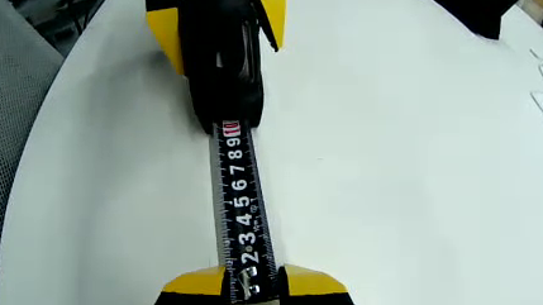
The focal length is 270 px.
What does the tape measure at pixel x=243, y=230 measure across in inches? Answer in JSON. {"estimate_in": 0.9}
